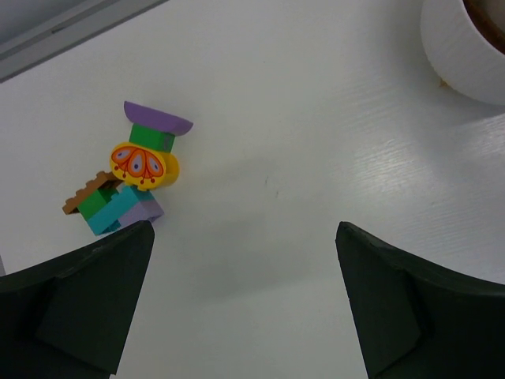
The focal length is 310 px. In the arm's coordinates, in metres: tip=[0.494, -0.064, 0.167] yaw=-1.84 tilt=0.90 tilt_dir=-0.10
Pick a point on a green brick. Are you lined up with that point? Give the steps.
Green brick: at (155, 140)
Going straight down, the gripper lands at: (283, 209)
Offset right in the picture ≈ -0.121 m
Offset up in the picture ≈ 0.068 m
Picture right, in the arm's axes = (cos(yaw), sin(yaw)) = (cos(-1.84), sin(-1.84)) = (-0.266, -0.964)
Picture up, in the arm's axes = (-sin(yaw), cos(yaw)) = (0.964, -0.266)
Move = offset right × picture right + offset up × picture up = -0.121 × (-0.266, -0.964) + 0.068 × (0.964, -0.266) = (0.098, 0.099) m
New position = tip + move = (0.494, -0.064) + (0.098, 0.099) = (0.592, 0.035) m
Distance to move = √(0.098² + 0.099²) = 0.139 m
Lined up (within 0.02 m)? 0.139 ≥ 0.02, so no
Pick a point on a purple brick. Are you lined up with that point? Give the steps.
Purple brick: at (147, 209)
Going straight down, the gripper lands at: (283, 209)
Offset right in the picture ≈ -0.133 m
Offset up in the picture ≈ 0.001 m
Picture right, in the arm's axes = (cos(yaw), sin(yaw)) = (cos(-1.84), sin(-1.84)) = (-0.266, -0.964)
Picture up, in the arm's axes = (-sin(yaw), cos(yaw)) = (0.964, -0.266)
Move = offset right × picture right + offset up × picture up = -0.133 × (-0.266, -0.964) + 0.001 × (0.964, -0.266) = (0.036, 0.128) m
New position = tip + move = (0.494, -0.064) + (0.036, 0.128) = (0.530, 0.064) m
Distance to move = √(0.036² + 0.128²) = 0.133 m
Lined up (within 0.02 m)? 0.133 ≥ 0.02, so no
